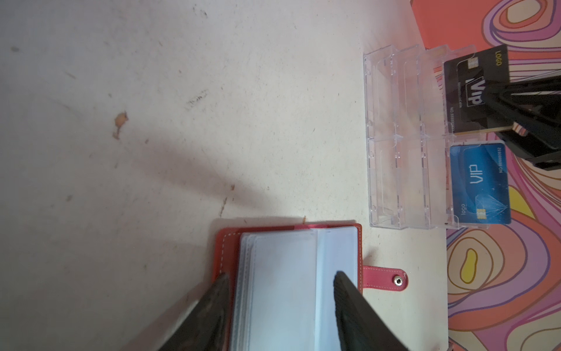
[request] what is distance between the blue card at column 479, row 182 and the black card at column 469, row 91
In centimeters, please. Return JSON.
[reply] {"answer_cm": 10.1}
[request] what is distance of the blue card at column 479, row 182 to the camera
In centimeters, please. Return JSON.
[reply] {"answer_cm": 22.8}
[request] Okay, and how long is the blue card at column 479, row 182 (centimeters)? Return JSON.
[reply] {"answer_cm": 8.7}
